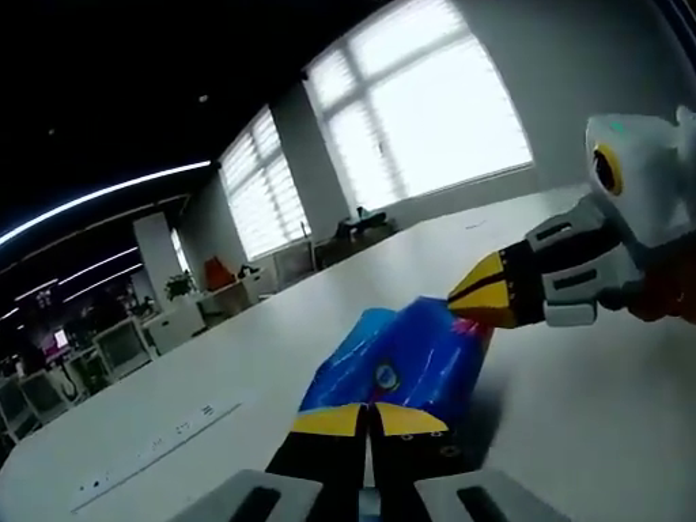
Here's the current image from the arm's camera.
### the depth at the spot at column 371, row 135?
About 95.5 inches.

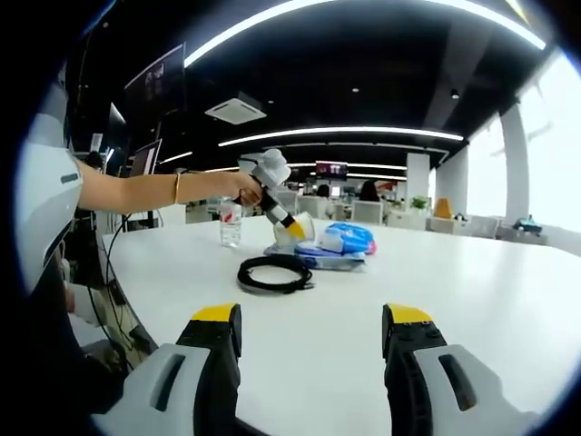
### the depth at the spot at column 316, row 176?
About 193.2 inches.

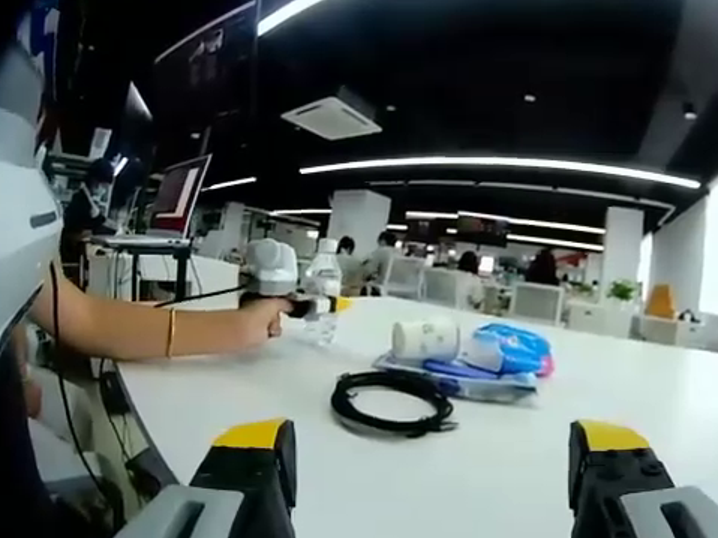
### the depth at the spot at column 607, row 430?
About 2.8 inches.

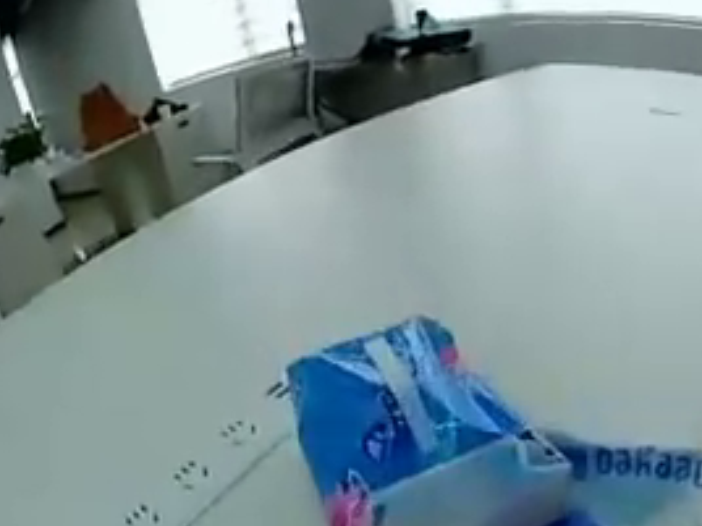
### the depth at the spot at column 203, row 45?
About 175.2 inches.

